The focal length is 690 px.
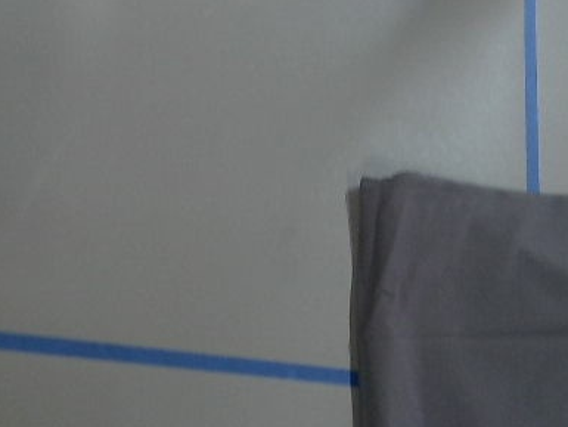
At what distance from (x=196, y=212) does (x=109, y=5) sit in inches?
5.91

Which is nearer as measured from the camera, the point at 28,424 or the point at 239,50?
the point at 28,424

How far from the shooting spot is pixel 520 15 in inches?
21.01

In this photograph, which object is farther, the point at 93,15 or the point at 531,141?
the point at 531,141

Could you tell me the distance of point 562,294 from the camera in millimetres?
469

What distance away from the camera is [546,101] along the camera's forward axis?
516mm

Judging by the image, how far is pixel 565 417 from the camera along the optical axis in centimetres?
44.3

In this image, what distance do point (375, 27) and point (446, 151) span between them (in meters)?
0.10

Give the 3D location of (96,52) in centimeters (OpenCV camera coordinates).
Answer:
(-11.9, -10.2, 44.4)

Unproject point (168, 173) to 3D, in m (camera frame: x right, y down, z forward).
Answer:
(-0.072, -0.025, 0.432)

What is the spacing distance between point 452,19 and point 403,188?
0.483 ft

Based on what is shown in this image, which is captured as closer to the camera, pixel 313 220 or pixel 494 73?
pixel 313 220

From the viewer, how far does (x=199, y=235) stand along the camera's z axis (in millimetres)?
425

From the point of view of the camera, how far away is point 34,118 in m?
0.42

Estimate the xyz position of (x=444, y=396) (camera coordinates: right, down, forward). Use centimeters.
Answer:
(10.1, 11.5, 42.7)

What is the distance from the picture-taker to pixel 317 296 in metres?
0.43

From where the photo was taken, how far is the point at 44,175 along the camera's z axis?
0.41 meters

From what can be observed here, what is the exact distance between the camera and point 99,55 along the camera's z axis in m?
0.44

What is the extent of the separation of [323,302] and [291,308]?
2.2cm

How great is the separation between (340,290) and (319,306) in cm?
1.8

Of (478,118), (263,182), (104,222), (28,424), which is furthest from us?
(478,118)

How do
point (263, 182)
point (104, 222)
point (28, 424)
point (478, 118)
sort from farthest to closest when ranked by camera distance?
point (478, 118)
point (263, 182)
point (104, 222)
point (28, 424)

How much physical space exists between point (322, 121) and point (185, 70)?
9.7 cm
